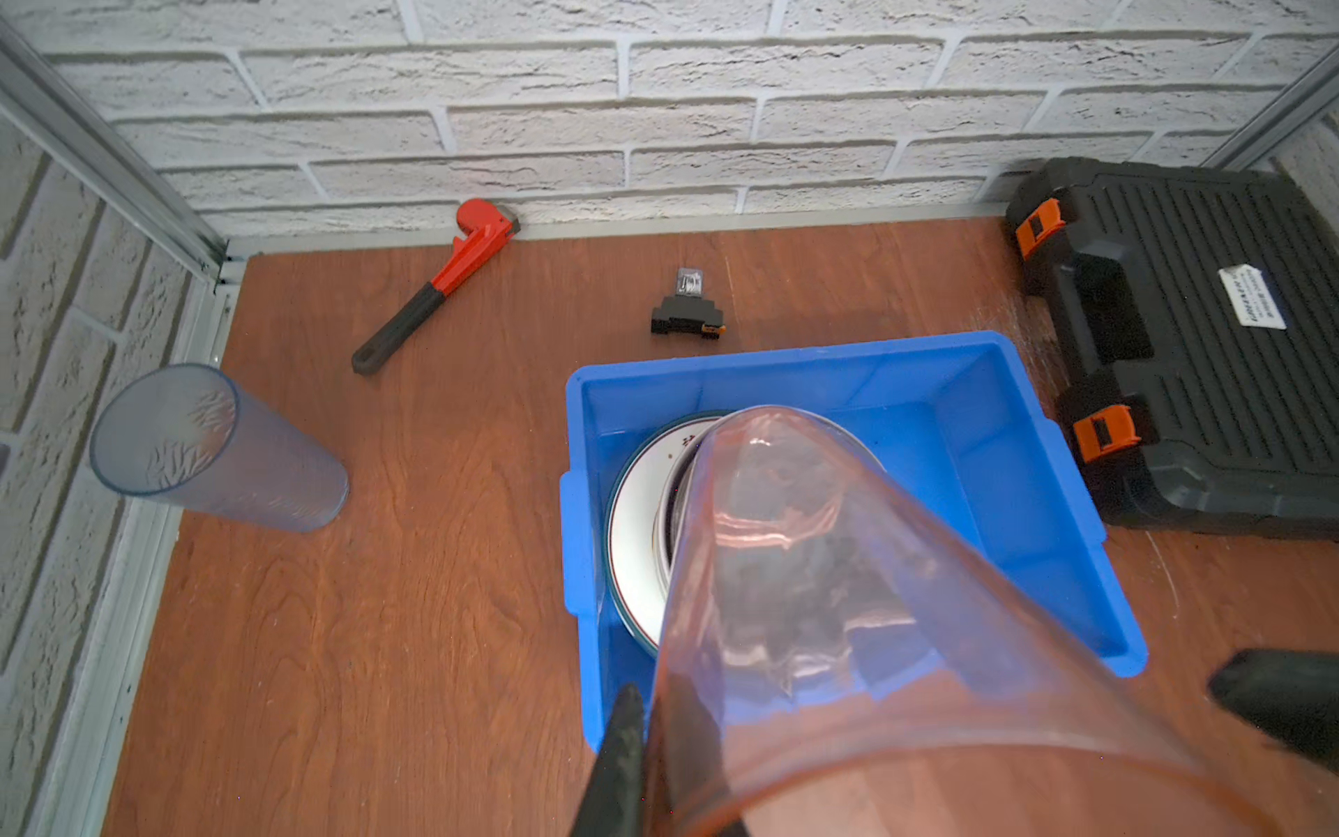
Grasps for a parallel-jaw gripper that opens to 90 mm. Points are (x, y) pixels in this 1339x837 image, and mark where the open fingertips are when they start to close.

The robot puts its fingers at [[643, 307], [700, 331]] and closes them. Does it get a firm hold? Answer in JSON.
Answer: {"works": false, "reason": "finger_hits_object"}

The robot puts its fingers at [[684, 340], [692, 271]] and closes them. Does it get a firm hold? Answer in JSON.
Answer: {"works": true}

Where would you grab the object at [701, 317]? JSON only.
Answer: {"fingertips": [[664, 272], [718, 296]]}

